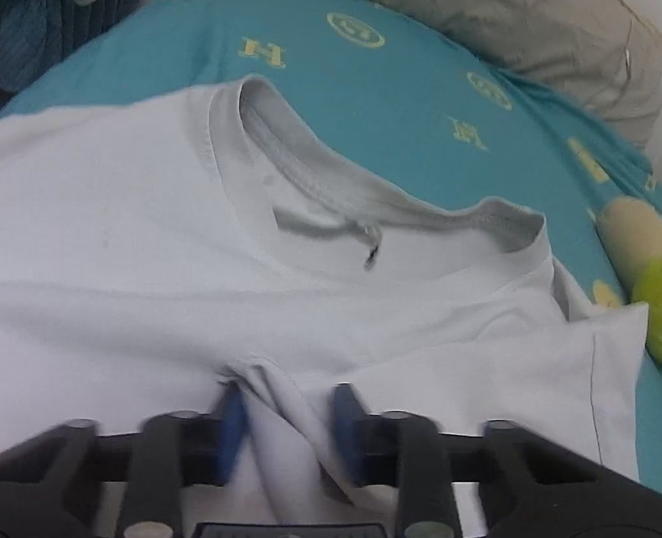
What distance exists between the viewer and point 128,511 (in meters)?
0.06

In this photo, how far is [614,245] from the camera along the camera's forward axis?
1.378 feet

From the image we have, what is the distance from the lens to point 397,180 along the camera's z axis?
32.3 centimetres

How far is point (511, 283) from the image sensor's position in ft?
0.84

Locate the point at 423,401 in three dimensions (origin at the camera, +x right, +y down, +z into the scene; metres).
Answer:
(0.035, 0.049, 0.171)

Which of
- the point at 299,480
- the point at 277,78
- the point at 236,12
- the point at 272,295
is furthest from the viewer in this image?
the point at 236,12

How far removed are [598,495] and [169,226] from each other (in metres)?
0.18

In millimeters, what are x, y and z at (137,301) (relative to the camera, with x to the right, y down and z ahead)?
(-68, 11, 159)

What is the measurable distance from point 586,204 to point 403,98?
0.25 m

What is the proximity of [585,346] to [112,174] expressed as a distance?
237 millimetres

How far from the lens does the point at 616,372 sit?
211 mm

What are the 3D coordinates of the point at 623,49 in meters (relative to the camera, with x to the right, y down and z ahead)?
(0.513, -0.376, 0.649)

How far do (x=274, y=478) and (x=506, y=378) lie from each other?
0.354 feet

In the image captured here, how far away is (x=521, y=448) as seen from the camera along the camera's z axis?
0.287ft

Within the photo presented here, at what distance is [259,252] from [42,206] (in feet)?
0.32

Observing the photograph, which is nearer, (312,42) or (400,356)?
(400,356)

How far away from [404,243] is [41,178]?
0.19 metres

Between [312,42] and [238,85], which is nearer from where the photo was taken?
[238,85]

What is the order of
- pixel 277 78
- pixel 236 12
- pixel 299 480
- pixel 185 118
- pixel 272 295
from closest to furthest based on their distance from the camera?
pixel 299 480 → pixel 272 295 → pixel 185 118 → pixel 277 78 → pixel 236 12

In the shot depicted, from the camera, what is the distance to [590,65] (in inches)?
25.48

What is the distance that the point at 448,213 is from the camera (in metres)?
0.27

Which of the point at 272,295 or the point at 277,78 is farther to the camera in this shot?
the point at 277,78

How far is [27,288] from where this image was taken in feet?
0.48
